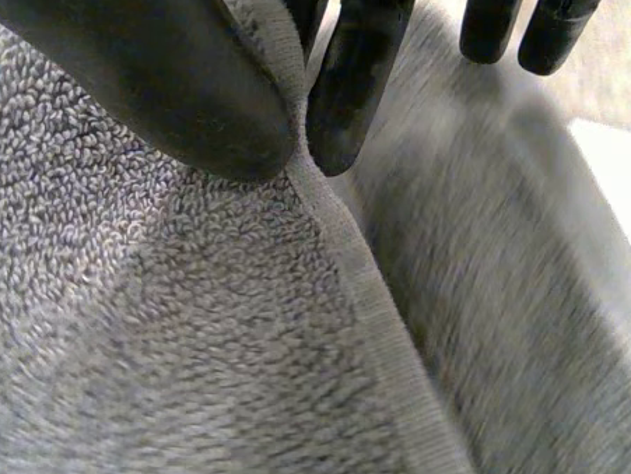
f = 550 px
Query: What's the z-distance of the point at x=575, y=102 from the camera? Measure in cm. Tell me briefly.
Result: Somewhere near 60.0 cm.
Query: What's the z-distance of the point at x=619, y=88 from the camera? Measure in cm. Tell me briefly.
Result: Somewhere near 57.3 cm.
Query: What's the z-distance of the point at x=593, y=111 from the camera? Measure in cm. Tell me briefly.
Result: Somewhere near 59.4 cm.
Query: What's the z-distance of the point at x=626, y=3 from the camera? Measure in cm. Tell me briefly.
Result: Somewhere near 54.4 cm.
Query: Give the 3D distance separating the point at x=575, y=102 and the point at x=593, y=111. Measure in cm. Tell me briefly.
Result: Roughly 2.1 cm.
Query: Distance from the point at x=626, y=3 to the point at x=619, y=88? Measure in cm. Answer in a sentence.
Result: It's about 8.5 cm.
